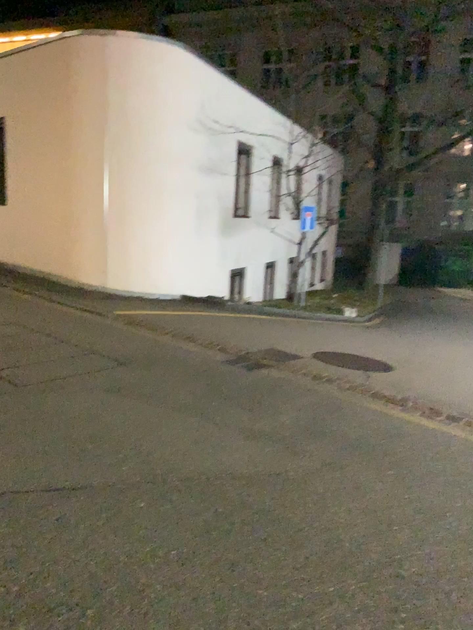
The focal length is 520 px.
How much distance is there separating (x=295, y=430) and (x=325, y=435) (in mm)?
231

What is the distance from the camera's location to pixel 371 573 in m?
2.50

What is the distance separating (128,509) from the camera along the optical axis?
9.24 feet

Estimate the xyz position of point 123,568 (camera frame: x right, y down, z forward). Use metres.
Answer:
(-0.51, 1.17, 2.35)

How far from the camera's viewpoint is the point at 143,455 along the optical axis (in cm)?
346

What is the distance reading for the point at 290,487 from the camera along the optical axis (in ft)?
10.6

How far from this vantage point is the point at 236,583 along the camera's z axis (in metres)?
2.33

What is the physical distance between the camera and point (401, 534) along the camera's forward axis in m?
2.85

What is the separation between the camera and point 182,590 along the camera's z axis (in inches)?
88.7

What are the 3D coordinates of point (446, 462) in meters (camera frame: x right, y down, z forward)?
(1.52, 1.12, 3.79)

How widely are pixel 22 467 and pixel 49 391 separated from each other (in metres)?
1.30

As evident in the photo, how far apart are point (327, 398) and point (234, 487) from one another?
1.97 m

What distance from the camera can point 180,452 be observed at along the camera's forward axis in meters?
3.55

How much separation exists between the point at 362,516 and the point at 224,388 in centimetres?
217

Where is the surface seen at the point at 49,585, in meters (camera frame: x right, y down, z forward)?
(-0.79, 1.17, 2.21)

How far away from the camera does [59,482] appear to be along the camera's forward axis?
9.90 feet
